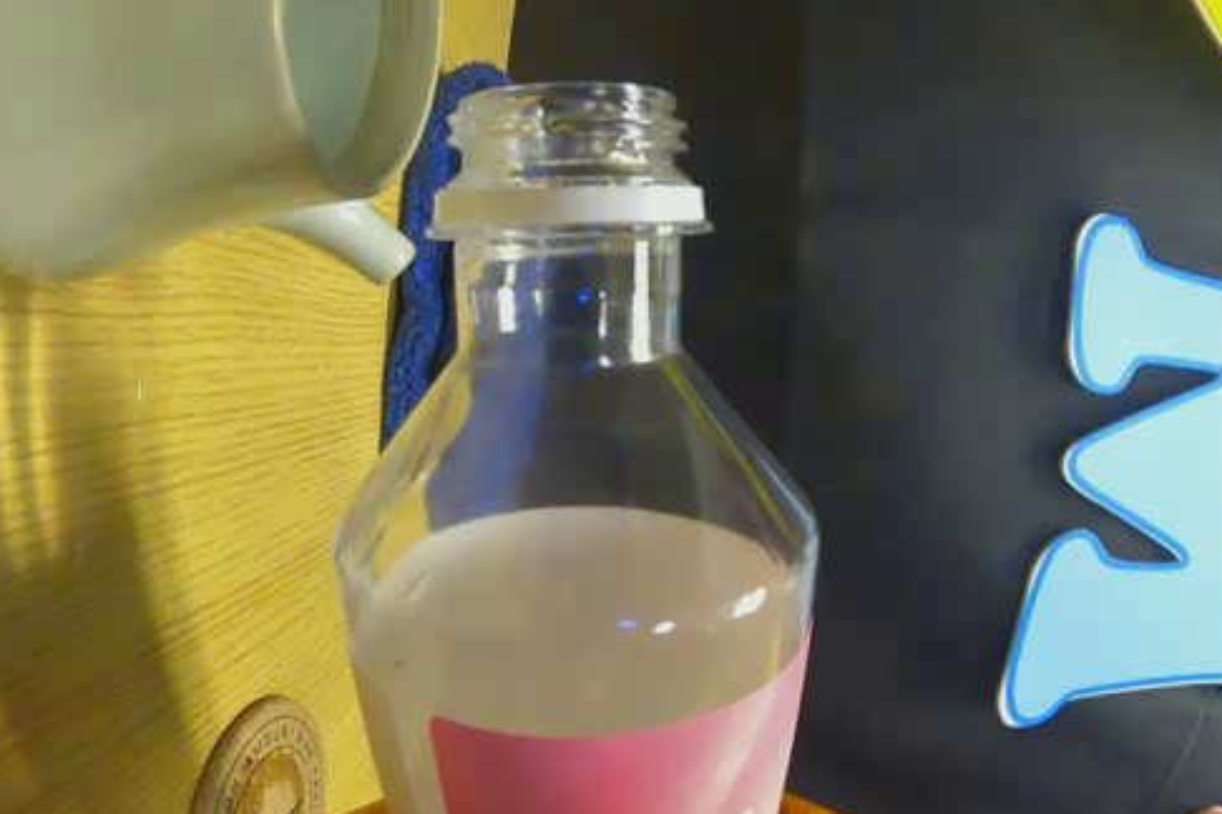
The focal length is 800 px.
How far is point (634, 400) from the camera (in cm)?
8.6
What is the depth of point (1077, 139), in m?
0.370
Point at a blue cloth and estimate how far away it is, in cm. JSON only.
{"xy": [426, 285], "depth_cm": 30.2}
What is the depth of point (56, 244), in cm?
9.7
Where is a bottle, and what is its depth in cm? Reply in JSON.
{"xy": [582, 543], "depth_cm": 7.8}
